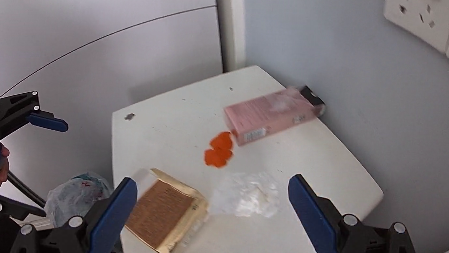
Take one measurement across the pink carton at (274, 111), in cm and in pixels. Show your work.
True size ≈ 6.2 cm
Endpoints: (268, 93), (281, 131)
Size in pixels = √((281 − 268)² + (131 − 93)²) = 40 px
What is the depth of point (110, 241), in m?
0.070
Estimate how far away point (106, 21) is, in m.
0.347
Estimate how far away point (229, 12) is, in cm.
41.3
